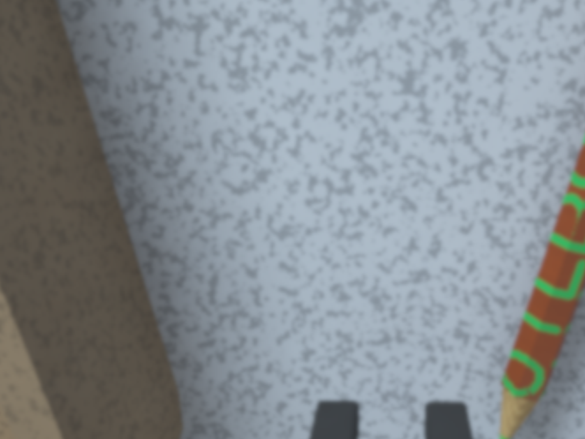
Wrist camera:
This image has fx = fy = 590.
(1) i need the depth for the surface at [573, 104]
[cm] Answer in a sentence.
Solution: The surface at [573, 104] sits about 11.1 cm away.
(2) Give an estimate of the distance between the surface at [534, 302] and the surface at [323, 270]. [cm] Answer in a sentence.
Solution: That's roughly 4.6 cm.
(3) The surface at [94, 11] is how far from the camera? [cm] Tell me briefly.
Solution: Maybe 12.4 cm.
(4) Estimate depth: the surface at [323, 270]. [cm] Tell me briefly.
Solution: Roughly 12.9 cm from the viewpoint.
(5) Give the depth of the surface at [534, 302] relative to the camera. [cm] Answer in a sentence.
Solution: The depth is 11.5 cm.
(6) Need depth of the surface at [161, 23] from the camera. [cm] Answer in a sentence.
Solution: I'd estimate 12.2 cm.
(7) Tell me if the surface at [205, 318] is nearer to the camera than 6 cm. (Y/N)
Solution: N.
